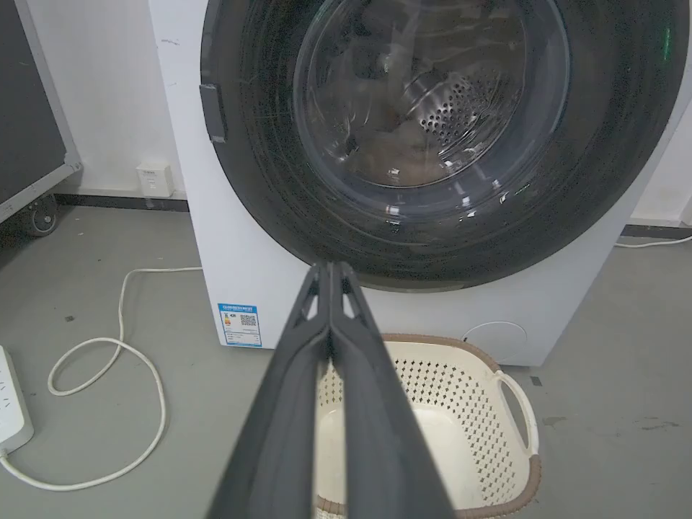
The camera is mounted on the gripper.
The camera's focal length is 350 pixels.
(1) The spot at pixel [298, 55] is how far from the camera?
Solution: Roughly 0.388 m.
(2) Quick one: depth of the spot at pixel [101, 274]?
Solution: Maybe 0.888 m.
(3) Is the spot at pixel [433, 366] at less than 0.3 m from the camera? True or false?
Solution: False
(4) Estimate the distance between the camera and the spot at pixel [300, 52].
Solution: Roughly 0.387 m.
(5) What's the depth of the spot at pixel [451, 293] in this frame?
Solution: Approximately 0.572 m.
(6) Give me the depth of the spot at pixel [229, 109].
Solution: Depth: 0.387 m.
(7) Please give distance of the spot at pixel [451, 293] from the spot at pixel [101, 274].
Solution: About 0.864 m, straight-line.
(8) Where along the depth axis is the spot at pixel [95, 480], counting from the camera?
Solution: Roughly 0.506 m.
